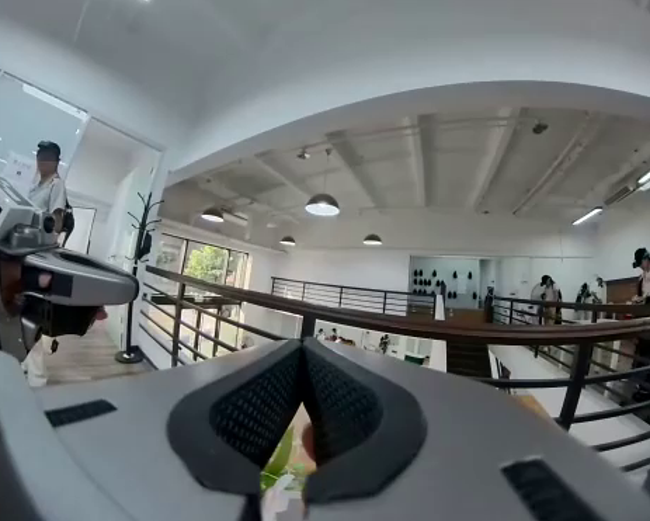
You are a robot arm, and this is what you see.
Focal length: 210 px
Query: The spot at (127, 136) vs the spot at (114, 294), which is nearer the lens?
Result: spot at (114, 294)
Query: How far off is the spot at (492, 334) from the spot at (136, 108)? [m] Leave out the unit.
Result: 3.51
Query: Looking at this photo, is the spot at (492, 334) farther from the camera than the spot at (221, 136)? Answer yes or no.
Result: No
